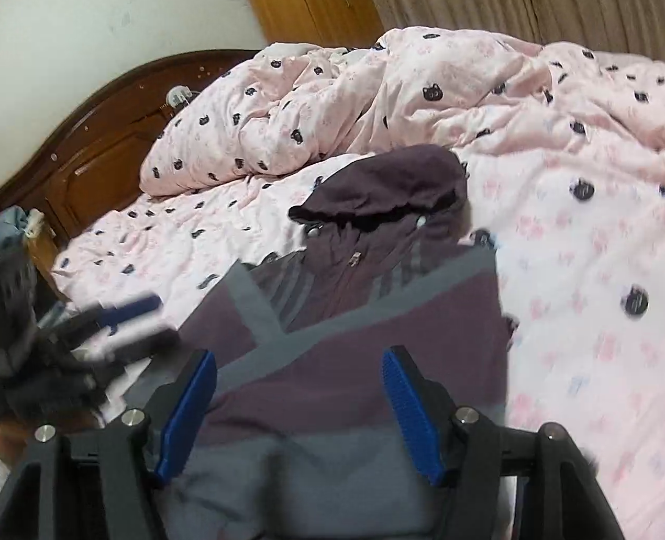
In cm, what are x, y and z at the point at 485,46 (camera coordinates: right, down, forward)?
(25.5, -35.0, 37.9)

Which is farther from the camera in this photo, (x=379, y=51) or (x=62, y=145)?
(x=62, y=145)

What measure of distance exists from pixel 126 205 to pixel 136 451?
147.6 cm

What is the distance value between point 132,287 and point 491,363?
1.743 feet

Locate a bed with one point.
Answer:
(622,257)

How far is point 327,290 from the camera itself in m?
0.303

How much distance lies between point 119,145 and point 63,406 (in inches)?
56.68

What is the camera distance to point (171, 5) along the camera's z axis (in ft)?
3.714

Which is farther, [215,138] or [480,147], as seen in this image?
[215,138]

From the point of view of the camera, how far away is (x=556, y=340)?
19.7 cm

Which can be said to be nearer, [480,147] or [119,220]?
[480,147]

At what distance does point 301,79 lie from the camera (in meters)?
0.844

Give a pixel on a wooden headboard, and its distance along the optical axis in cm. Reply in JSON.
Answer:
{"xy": [99, 153], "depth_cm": 108.3}

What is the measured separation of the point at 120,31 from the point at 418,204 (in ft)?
5.602

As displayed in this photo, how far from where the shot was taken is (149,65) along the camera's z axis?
3.774 ft

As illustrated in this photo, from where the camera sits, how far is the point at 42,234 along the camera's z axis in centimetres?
83.6

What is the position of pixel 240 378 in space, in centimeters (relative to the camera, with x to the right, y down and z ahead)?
(-6.9, 8.3, 23.1)

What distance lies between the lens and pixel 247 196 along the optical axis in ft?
2.142

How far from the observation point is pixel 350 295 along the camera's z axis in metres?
0.285
